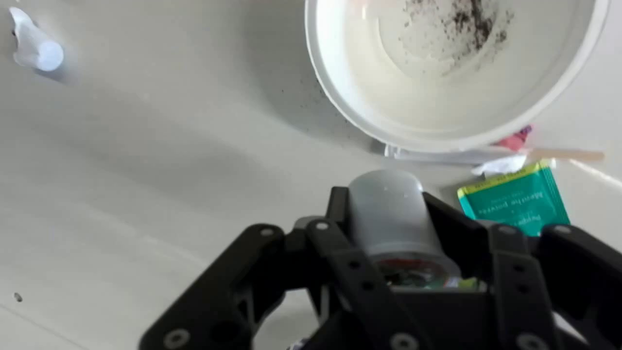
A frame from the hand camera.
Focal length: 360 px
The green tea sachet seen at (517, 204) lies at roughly 25.9 cm from the camera.
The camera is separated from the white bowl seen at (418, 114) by 23.7 cm.
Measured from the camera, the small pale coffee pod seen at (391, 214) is 14.3 cm away.
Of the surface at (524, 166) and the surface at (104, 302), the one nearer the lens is the surface at (524, 166).
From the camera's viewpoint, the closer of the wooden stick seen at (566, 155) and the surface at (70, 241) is the wooden stick seen at (566, 155).
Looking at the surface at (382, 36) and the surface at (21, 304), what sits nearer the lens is the surface at (382, 36).
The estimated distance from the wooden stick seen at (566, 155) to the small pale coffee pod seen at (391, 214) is 17.9 cm.
